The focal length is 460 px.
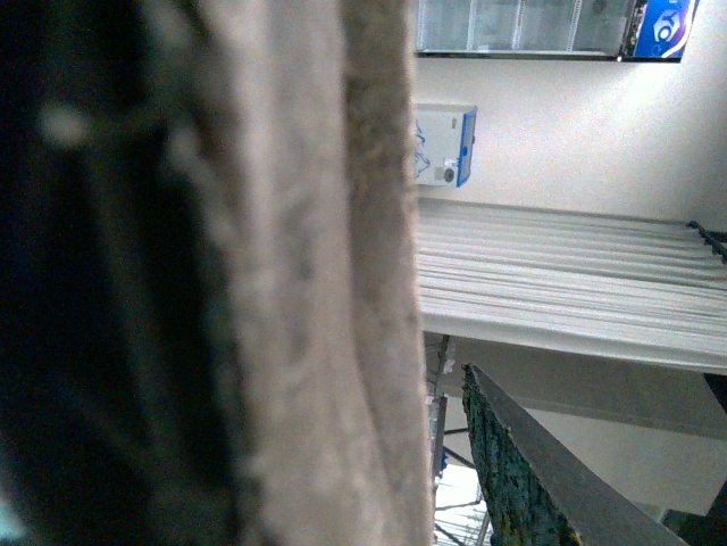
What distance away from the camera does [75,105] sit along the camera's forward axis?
55mm

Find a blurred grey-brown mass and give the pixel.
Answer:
(308, 286)

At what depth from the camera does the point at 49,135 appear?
56 mm

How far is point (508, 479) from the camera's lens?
0.255 ft

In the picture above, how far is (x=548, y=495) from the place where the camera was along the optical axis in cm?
6.6

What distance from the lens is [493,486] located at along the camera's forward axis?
0.08 m

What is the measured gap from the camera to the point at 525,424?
81 mm

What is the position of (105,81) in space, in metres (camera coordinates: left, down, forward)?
(0.032, -0.024, 0.056)

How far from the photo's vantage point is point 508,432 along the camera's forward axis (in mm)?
78

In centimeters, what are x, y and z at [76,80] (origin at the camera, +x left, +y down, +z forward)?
(3.5, -2.4, 5.5)

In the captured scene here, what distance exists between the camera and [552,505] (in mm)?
65
